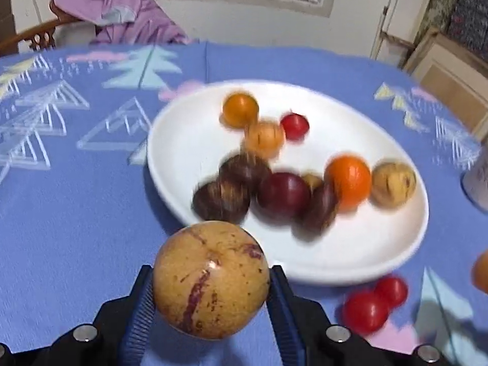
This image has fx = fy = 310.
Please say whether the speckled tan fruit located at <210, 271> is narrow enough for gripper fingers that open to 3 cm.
No
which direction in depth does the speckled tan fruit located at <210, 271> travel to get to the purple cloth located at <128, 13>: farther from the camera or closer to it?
farther
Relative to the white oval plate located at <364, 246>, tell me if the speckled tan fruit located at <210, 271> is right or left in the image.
left
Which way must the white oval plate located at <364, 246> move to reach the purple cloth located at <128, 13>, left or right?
left
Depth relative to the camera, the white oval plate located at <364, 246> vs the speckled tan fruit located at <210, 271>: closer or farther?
farther
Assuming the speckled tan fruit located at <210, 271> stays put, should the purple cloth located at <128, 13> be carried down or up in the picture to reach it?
down
